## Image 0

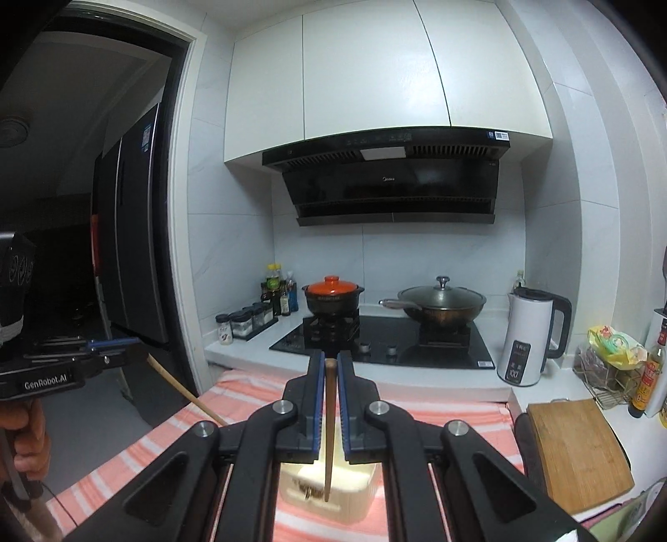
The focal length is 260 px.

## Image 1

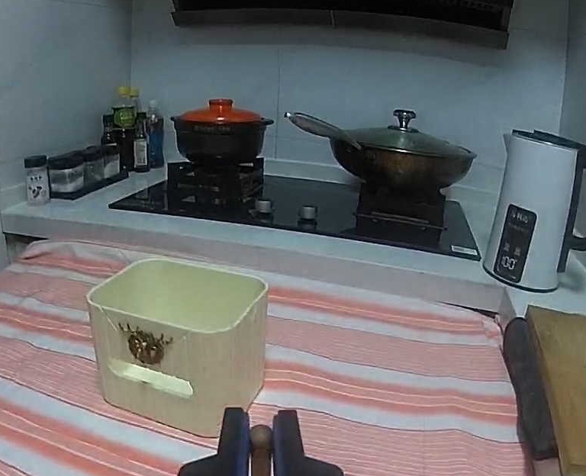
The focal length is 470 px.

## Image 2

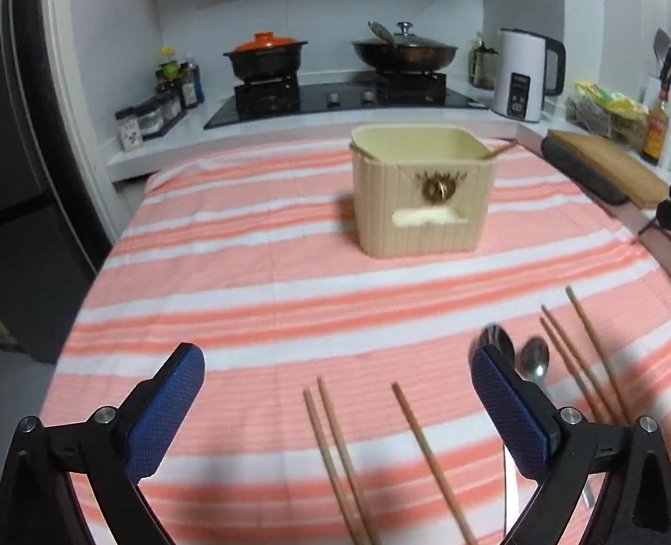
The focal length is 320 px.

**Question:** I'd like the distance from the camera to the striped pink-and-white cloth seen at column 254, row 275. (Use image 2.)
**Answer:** 37.3 cm

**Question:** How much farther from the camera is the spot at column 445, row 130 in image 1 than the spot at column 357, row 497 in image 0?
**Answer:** 93.4 cm

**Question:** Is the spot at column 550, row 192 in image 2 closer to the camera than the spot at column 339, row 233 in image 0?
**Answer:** yes

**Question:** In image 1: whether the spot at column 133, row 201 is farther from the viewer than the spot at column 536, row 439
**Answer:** yes

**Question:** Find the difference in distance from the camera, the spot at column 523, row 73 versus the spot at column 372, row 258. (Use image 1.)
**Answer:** 33.1 cm

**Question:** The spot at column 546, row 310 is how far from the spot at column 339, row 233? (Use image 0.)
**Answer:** 94.9 cm

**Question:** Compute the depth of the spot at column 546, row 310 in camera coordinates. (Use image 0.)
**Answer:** 45.6 cm

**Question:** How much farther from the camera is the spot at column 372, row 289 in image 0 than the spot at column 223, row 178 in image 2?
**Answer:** 64.6 cm

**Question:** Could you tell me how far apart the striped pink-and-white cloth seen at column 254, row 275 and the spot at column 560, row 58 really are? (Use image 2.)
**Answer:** 86.8 cm

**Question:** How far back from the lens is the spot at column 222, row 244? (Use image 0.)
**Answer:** 96.5 cm

